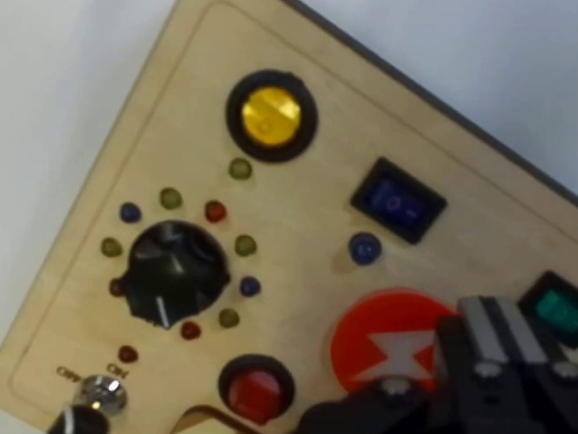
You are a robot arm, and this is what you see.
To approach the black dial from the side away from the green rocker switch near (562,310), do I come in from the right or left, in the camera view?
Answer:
left
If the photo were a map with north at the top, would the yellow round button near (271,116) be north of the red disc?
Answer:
yes
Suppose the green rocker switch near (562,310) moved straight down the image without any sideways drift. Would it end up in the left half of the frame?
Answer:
no
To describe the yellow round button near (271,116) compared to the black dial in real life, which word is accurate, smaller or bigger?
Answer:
smaller
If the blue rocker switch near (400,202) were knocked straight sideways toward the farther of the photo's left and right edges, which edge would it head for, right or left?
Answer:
left
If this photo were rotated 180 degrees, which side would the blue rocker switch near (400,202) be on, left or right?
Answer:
left
